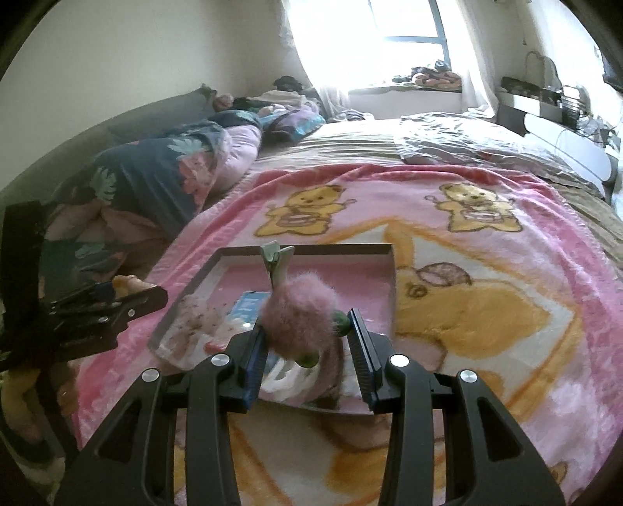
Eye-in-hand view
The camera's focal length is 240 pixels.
Q: Give me the range from the camera to the fluffy pink pom-pom clip located at (300, 319).
A: ~9.9 cm
Q: Determine whether the spot at (190, 124) is located at a distance greater than 37 cm from the camera. (Y/N)
A: Y
Q: Guess how far the spot at (289, 227) is from the lens.
A: ~48.3 cm
Q: Please report the distance between the lens and the spot at (133, 185).
A: ~41.7 cm
Q: Could you estimate how far the spot at (488, 215) is from the camera?
A: ~36.5 cm
Q: Measure how far the fluffy pink pom-pom clip located at (300, 319) and the spot at (338, 368) are from each other.
A: ~14.0 cm
Q: Camera-to-spot at (231, 305) range?
A: ~34.3 cm
